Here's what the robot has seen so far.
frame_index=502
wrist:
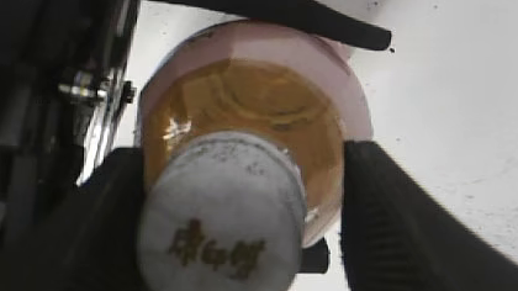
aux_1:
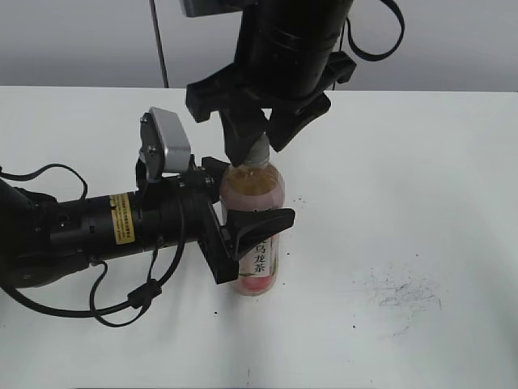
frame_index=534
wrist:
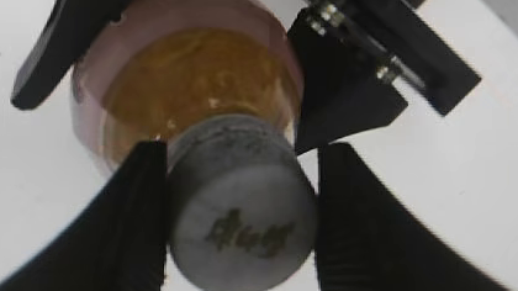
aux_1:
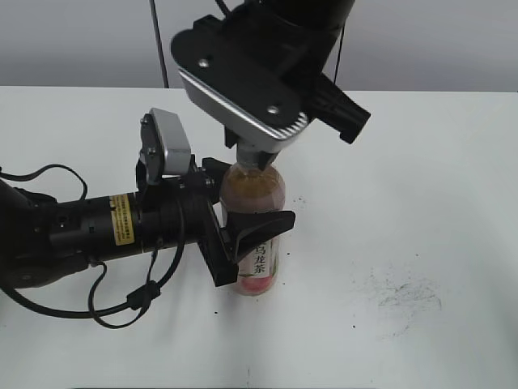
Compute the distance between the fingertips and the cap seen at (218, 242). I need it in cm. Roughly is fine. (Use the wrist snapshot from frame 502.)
The distance from the fingertips to the cap seen at (218, 242) is 2 centimetres.

